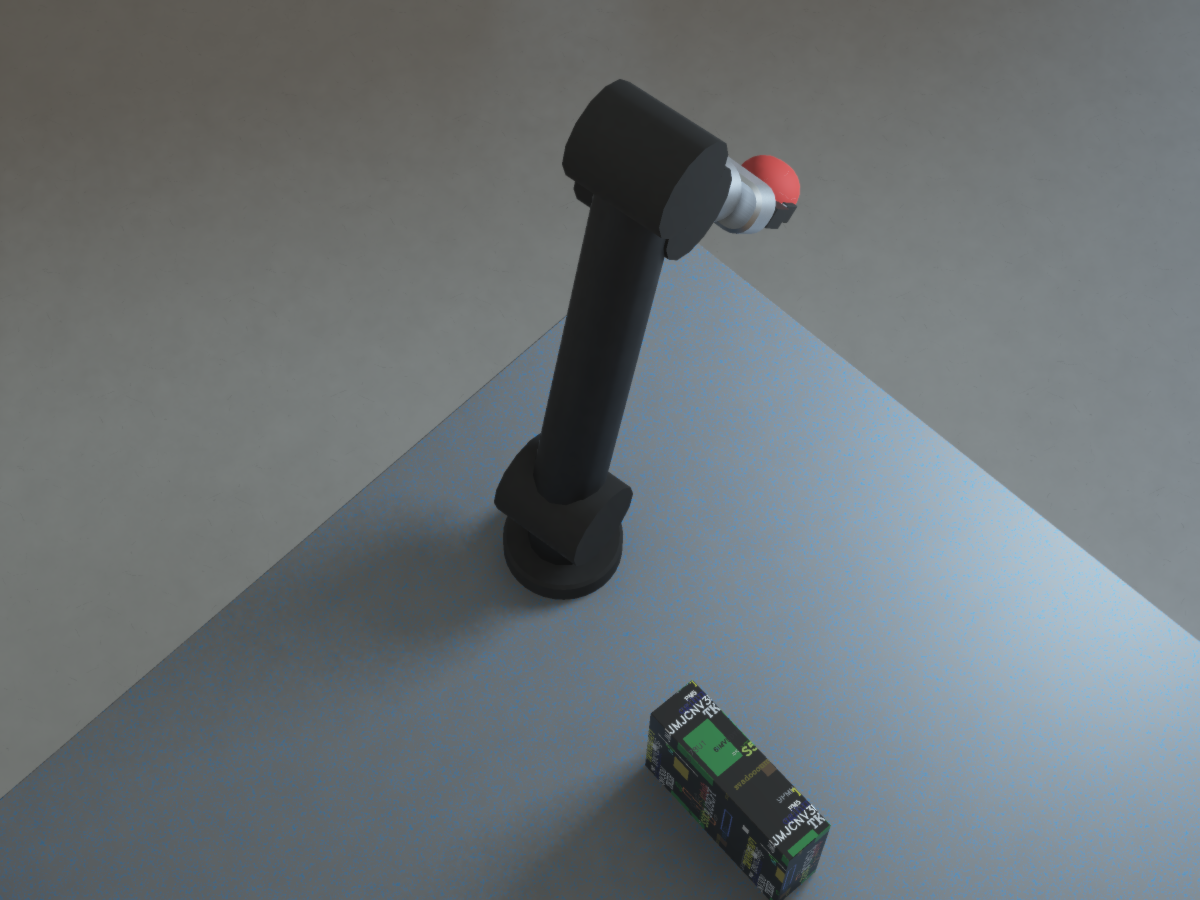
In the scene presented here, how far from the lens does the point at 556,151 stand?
3.977 meters

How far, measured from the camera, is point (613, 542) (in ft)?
8.289

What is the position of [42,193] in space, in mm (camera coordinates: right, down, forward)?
(-1011, -465, 3908)

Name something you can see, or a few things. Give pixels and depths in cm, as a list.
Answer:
- box (735, 792): 225.3 cm

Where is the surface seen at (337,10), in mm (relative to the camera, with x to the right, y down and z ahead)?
(-503, -843, 4130)

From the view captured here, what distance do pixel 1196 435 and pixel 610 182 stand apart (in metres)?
1.986

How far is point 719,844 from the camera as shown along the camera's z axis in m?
2.381

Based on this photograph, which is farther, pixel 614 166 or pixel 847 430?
pixel 847 430

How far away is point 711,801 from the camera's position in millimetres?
2308

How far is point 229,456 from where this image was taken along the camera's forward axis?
3.651m

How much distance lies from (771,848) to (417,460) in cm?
68.0

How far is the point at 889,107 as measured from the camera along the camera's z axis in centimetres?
404.2

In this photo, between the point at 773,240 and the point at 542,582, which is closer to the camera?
the point at 542,582

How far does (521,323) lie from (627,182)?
1.794m

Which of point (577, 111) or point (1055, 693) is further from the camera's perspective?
point (577, 111)

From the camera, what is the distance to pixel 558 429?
231.3 centimetres

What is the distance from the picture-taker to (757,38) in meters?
4.117

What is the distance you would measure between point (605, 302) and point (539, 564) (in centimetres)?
46.6
